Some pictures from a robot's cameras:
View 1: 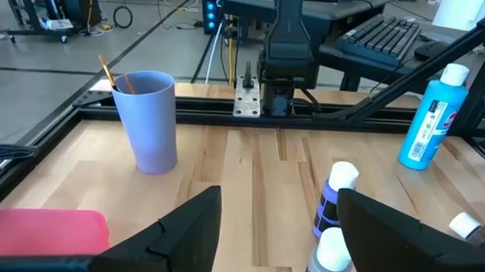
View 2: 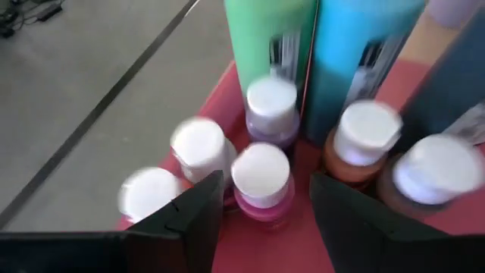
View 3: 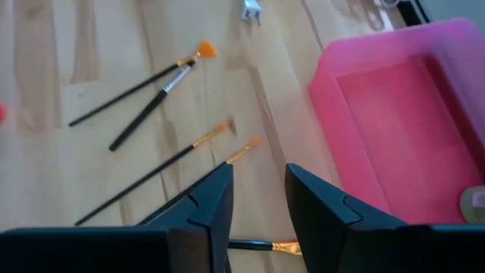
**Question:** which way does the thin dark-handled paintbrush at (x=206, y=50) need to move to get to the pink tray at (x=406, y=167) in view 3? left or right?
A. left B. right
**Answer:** B

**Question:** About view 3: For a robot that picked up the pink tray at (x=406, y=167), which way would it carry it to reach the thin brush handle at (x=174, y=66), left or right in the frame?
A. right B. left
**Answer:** B

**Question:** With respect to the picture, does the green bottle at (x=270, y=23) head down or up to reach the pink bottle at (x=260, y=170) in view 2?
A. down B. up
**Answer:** A

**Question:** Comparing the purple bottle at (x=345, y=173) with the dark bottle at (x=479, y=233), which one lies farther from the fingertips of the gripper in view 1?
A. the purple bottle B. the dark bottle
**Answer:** B

